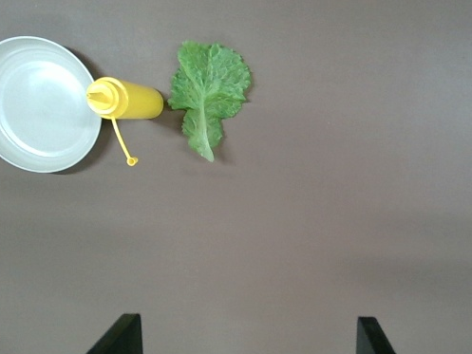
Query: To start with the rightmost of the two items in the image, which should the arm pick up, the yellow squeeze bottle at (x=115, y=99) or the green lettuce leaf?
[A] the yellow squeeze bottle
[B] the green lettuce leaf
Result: [B] the green lettuce leaf
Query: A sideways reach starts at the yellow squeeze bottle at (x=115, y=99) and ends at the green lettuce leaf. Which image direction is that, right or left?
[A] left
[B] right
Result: [B] right
